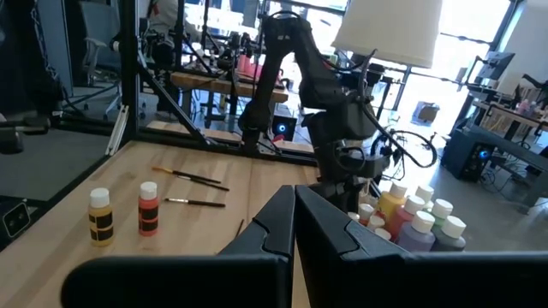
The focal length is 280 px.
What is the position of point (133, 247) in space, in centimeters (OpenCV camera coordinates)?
(-23.7, 16.3, 47.0)

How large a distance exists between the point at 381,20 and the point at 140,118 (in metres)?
0.749

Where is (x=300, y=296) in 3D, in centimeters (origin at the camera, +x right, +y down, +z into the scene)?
(4.6, 23.2, 44.5)

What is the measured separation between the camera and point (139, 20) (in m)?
0.726

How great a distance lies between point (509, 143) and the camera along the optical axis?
2905 millimetres

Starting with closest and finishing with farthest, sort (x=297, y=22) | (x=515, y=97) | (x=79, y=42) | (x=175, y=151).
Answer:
1. (x=297, y=22)
2. (x=175, y=151)
3. (x=79, y=42)
4. (x=515, y=97)

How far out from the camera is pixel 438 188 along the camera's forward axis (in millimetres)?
2909

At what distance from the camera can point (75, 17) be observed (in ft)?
9.210

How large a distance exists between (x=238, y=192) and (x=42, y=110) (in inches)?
24.86

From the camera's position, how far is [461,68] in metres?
4.014

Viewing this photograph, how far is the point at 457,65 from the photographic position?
13.172 feet

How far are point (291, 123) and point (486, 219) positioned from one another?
198.0 centimetres

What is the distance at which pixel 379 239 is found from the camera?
6.4 cm

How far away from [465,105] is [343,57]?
3.935 metres

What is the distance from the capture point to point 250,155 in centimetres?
87.4

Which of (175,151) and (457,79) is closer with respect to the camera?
(175,151)

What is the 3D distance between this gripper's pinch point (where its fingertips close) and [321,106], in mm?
380

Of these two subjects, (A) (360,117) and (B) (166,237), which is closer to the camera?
(A) (360,117)

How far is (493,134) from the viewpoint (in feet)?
10.116

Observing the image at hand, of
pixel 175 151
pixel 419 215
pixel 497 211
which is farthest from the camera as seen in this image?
pixel 497 211

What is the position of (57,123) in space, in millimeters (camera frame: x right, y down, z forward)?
(-640, -85, 823)

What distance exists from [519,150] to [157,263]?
3.733 meters

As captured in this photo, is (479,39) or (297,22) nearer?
(297,22)

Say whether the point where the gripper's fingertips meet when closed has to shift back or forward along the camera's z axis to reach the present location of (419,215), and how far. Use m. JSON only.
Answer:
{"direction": "forward", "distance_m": 0.304}

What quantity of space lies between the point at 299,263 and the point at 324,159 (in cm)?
19.8

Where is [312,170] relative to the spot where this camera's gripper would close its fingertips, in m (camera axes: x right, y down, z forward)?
(0.116, 0.039, 0.762)

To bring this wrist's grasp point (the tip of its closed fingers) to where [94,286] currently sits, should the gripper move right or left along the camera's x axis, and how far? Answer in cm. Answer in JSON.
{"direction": "left", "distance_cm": 3.3}
